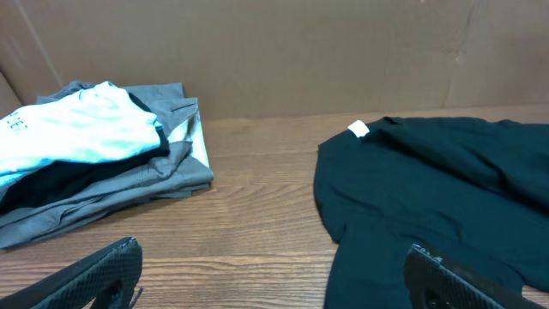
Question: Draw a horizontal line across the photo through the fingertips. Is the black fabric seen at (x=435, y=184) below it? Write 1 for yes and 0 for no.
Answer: 0

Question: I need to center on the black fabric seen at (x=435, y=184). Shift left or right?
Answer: right

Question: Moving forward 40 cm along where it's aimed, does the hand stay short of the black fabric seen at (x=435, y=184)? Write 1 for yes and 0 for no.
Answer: 0

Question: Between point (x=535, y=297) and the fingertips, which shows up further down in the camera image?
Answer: point (x=535, y=297)

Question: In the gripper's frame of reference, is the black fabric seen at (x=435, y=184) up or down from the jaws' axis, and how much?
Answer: down 13.3 cm

